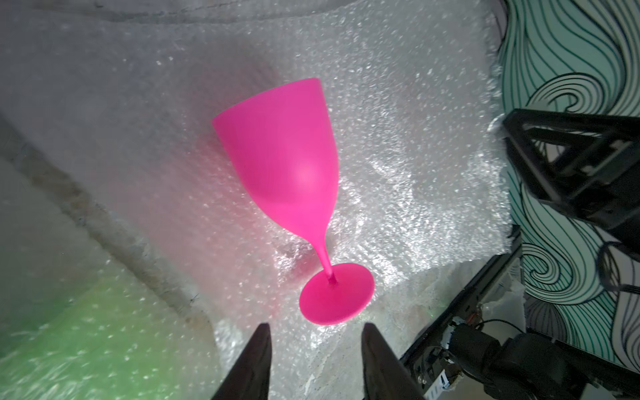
What's the remaining forward stroke to the bubble wrap near 116,88?
(A) 0.11 m
(B) 0.91 m
(C) 0.23 m
(D) 0.46 m
=> A
By how much, and which way, is the bubble wrap near 116,88 off to the side of the gripper?
(A) left by 0.14 m
(B) right by 0.14 m
=> A
